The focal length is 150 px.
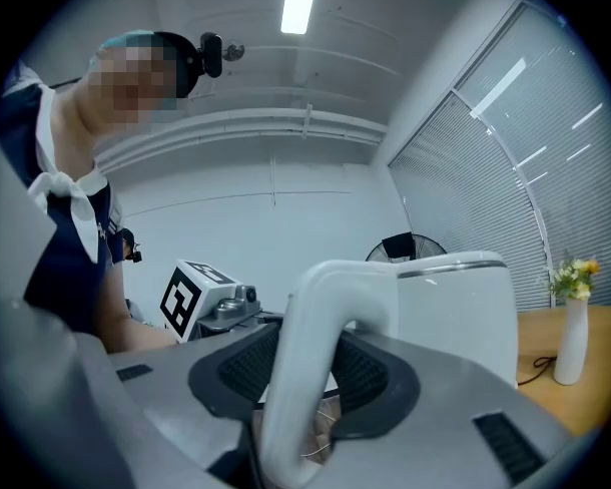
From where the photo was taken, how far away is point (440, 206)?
3.322 feet

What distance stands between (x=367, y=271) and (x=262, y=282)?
4.094ft

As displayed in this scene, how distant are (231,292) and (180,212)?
1.726m

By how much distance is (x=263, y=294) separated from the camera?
1.210 m

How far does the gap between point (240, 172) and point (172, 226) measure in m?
0.924

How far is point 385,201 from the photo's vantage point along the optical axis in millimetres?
1643

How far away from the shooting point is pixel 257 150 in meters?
1.646

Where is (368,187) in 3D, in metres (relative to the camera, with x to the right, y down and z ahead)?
(0.746, -0.681, 1.672)

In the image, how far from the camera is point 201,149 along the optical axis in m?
1.571

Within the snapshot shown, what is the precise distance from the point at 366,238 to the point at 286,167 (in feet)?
3.839

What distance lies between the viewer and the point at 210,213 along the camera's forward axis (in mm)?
1353

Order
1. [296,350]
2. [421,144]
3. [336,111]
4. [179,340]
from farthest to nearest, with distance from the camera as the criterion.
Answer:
[336,111], [421,144], [179,340], [296,350]

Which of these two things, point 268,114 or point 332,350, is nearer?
point 332,350

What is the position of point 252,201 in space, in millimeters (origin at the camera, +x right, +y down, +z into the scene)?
(-524, -425, 1441)

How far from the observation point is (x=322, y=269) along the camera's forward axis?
9.2cm

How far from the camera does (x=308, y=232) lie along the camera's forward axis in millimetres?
1411

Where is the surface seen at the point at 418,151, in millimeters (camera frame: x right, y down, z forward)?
(1077, -899, 1119)

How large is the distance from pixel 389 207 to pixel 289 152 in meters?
1.357

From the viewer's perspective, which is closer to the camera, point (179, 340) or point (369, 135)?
point (179, 340)

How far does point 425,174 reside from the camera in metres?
1.104

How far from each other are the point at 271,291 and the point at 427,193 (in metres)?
1.637

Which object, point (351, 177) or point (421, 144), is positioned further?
point (351, 177)

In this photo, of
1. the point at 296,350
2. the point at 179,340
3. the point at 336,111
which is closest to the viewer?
the point at 296,350
